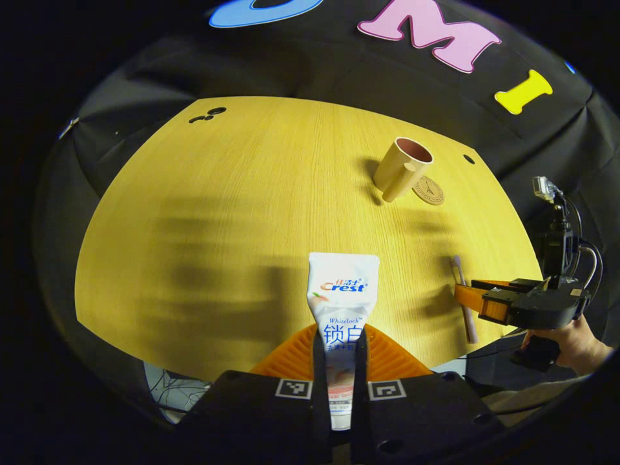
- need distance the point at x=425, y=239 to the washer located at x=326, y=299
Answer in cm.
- I can't see the washer here.
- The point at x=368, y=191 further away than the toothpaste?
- Yes
